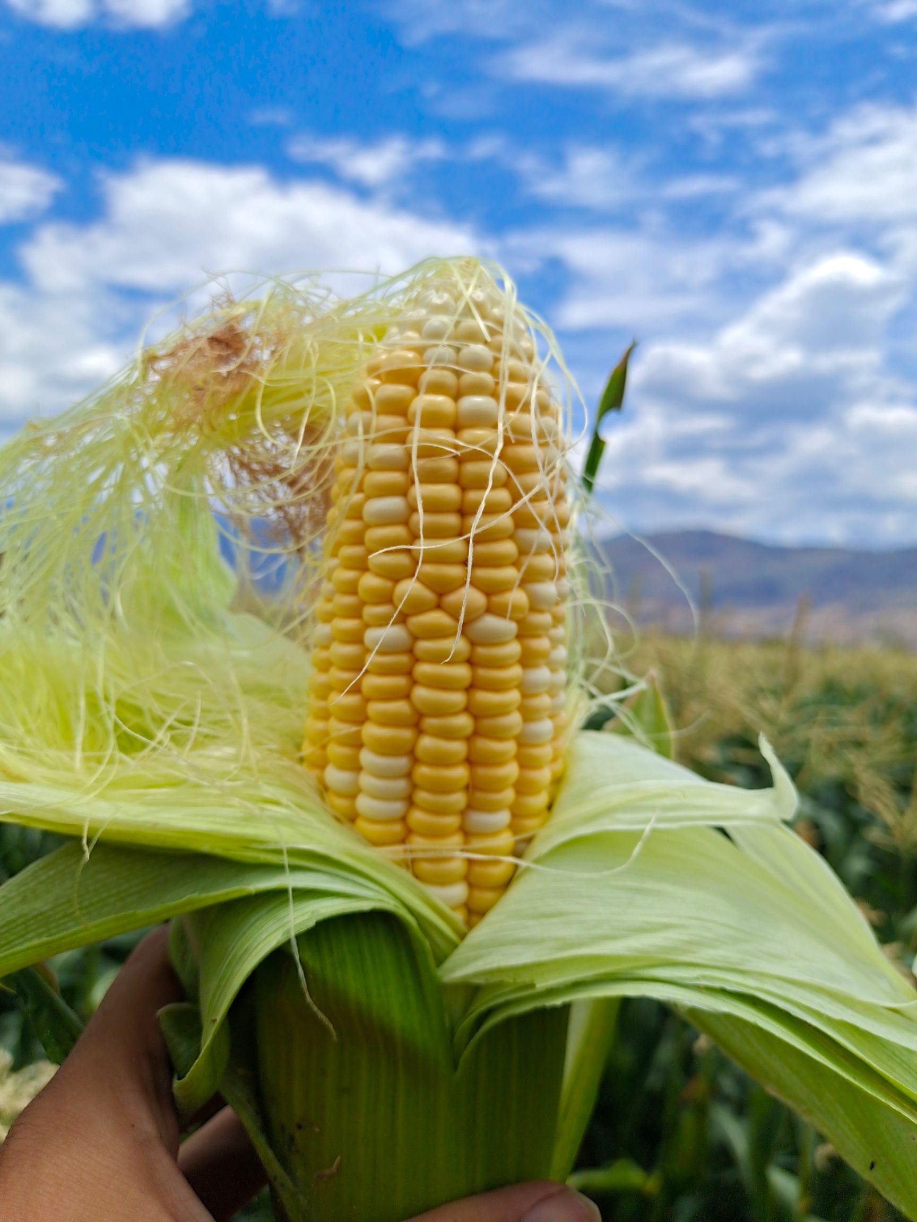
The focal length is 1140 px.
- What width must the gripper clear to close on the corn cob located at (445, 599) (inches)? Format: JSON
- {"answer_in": 1.7}
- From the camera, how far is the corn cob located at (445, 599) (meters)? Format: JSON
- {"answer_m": 0.206}
